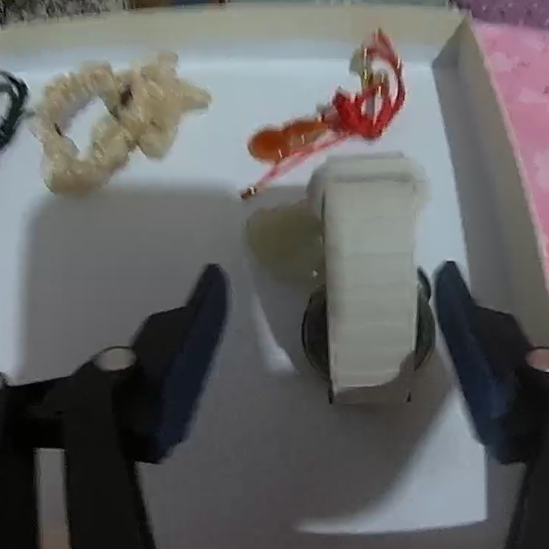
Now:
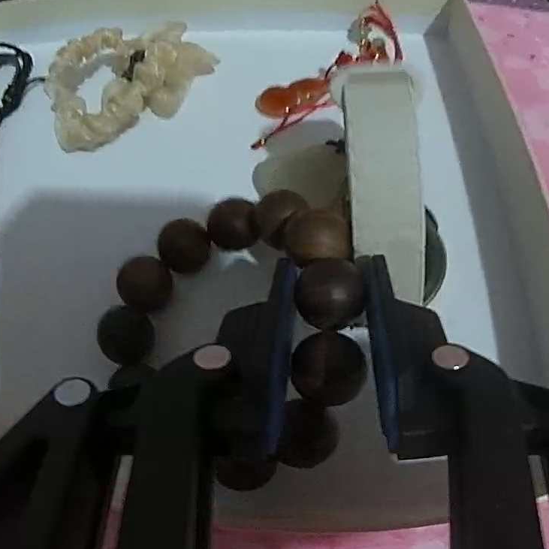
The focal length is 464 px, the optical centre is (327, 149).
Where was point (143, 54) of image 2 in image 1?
[130, 94]
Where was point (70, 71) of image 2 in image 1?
[55, 112]
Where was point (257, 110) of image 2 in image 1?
[249, 152]
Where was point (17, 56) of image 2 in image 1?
[12, 86]
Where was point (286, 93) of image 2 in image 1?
[279, 136]
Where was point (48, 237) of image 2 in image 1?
[37, 285]
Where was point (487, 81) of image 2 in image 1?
[494, 128]
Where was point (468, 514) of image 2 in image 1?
on the gripper
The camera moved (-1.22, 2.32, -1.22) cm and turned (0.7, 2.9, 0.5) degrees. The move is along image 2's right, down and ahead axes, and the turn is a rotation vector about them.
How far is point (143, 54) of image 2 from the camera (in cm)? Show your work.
Same point in image 1: (130, 94)
Lens distortion: too large to triangulate
Depth ~ 21.2 cm
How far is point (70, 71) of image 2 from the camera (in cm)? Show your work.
Same point in image 1: (55, 112)
Lens distortion: too large to triangulate
Depth ~ 19.3 cm
